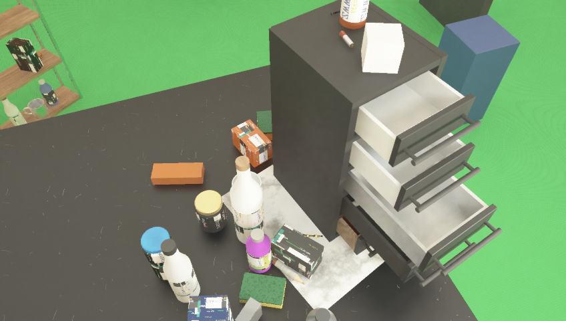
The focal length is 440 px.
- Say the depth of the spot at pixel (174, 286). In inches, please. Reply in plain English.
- It's 38.3 inches away.
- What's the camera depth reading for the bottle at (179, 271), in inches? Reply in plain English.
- The camera is 36.5 inches from the bottle at (179, 271).
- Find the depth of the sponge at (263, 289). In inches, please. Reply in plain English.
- About 40.8 inches.
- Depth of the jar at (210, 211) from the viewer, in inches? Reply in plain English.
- Somewhere near 42.7 inches.
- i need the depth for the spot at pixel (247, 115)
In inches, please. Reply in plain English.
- Roughly 56.4 inches.
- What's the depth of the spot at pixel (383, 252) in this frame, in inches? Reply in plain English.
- Roughly 38.2 inches.
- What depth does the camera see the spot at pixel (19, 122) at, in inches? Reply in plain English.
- That's 92.3 inches.
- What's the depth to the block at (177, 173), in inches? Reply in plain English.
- Somewhere near 48.9 inches.
